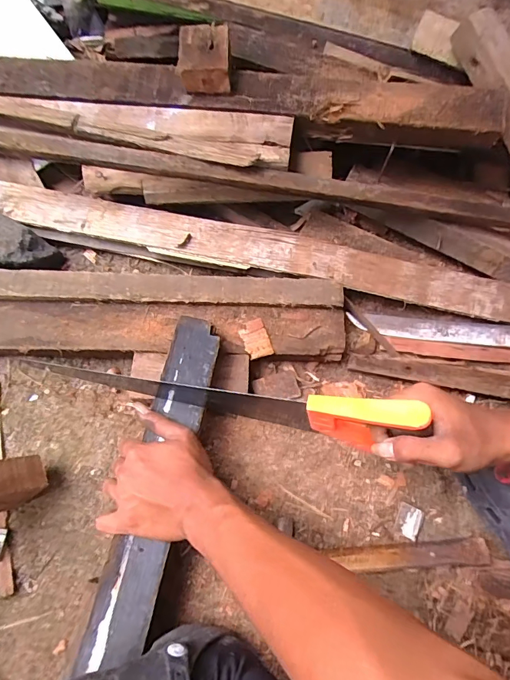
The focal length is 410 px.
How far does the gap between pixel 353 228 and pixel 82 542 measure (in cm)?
52.4

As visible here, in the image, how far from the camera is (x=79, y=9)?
0.73m

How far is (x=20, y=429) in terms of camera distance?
0.51 m

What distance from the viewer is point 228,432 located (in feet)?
1.70

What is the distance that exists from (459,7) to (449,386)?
0.53 metres

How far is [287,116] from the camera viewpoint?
1.715 ft

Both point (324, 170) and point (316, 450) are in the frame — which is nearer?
point (316, 450)

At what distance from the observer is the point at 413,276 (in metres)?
0.57

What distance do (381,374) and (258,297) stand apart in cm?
19.9

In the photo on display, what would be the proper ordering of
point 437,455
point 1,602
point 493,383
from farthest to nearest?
1. point 493,383
2. point 1,602
3. point 437,455

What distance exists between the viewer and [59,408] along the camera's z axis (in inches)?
20.54

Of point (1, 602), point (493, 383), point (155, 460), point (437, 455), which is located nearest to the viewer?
point (437, 455)

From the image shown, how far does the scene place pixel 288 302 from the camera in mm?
536

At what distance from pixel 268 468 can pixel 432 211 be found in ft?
1.32

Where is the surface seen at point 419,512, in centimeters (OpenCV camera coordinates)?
(19.4, 20.3, 48.8)

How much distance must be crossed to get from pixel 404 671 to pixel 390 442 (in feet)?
0.59

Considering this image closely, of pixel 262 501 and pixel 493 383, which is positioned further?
pixel 493 383

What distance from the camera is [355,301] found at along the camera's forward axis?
603mm

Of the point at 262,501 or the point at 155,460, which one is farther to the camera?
the point at 262,501

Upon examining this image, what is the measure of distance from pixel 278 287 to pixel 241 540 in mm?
319

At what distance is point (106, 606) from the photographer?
37.6 centimetres

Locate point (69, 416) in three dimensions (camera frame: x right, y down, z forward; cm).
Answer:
(-23.2, 9.6, 51.6)

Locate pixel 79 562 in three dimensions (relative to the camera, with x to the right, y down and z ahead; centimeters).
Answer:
(-19.2, 24.3, 45.2)
